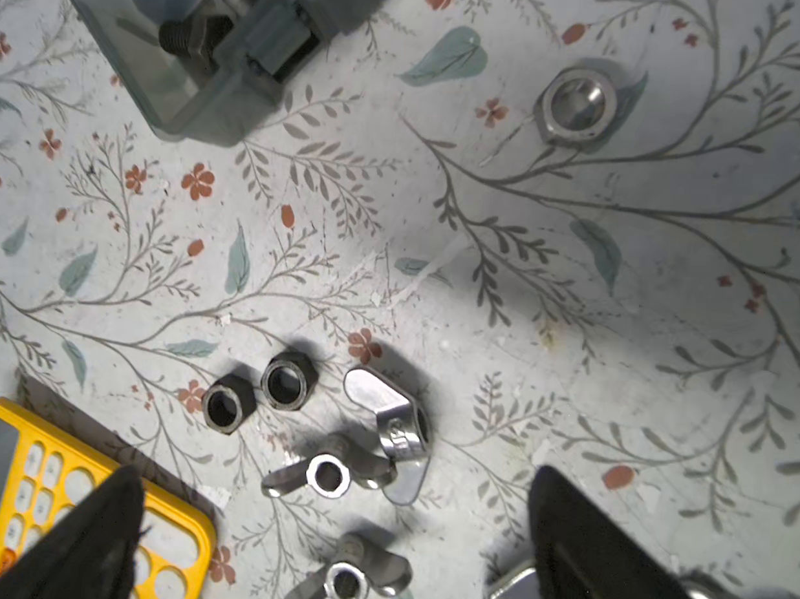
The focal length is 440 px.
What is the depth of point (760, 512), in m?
0.146
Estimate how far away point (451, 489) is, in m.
0.175
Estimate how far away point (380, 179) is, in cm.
18.2
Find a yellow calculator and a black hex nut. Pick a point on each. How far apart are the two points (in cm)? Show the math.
Yellow calculator: at (30, 473), depth ≈ 21.5 cm
Black hex nut: at (227, 400), depth ≈ 20.1 cm
Difference in the image plane ≈ 10.8 cm
Depth difference = 21.5 − 20.1 = 1.4 cm
Distance = √(difference in the image plane² + depth difference²) = √(10.8² + 1.4²) = 10.9 cm
